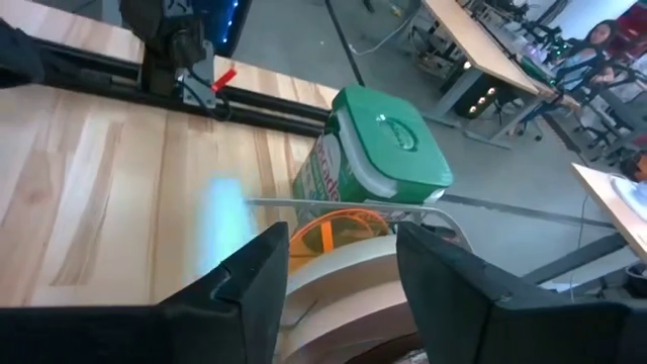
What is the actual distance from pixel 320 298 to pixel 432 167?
0.695 feet

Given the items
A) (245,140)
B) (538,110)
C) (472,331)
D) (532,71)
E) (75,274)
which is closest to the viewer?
(472,331)

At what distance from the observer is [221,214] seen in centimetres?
44.8

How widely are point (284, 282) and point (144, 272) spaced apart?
33.0 centimetres

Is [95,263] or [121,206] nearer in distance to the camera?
[95,263]

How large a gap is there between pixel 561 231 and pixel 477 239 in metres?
1.139

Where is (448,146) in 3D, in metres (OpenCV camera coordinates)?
(1.051, -0.280, 2.749)

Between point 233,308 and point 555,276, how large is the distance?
2225 millimetres

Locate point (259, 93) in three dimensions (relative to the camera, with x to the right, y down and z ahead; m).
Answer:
(-0.118, -0.161, 0.619)

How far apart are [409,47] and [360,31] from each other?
2.435ft

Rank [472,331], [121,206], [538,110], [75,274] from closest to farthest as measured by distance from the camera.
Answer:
[472,331] < [75,274] < [121,206] < [538,110]

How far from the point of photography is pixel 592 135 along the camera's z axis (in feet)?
14.963

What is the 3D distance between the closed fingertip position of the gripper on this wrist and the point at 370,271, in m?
0.169

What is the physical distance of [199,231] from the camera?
0.418 m

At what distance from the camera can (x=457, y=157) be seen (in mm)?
2705

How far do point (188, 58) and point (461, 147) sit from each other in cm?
276.4

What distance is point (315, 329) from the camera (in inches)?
10.07

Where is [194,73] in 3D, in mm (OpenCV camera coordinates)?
(-193, -161, 498)

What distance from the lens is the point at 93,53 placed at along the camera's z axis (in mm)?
491

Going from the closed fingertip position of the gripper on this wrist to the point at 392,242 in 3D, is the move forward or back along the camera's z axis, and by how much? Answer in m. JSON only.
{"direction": "forward", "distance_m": 0.174}

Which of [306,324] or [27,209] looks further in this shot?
[27,209]

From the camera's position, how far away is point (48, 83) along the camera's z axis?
443 mm

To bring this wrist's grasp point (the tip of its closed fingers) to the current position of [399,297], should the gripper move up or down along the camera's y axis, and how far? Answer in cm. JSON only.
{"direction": "down", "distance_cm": 7.1}

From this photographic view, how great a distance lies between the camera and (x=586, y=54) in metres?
3.002

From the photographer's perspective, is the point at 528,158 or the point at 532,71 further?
the point at 528,158

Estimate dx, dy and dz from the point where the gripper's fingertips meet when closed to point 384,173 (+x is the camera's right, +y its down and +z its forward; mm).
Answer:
(54, -25, 234)

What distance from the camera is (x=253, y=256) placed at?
7.9cm
